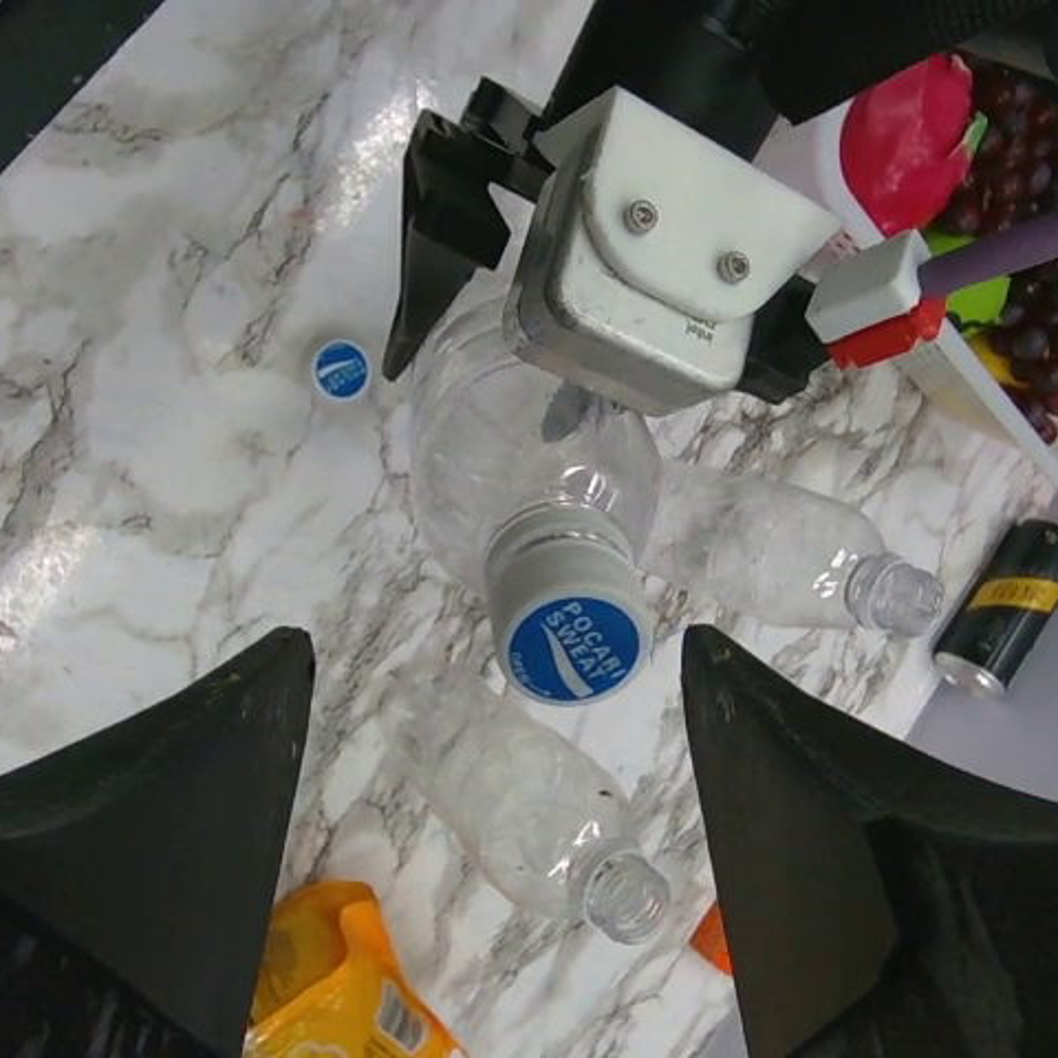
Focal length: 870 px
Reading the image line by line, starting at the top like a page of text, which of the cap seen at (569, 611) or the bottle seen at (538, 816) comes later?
The bottle.
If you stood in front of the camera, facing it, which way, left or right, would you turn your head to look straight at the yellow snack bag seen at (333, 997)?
Right.
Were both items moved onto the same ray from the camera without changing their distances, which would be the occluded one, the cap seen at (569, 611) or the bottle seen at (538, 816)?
The bottle.
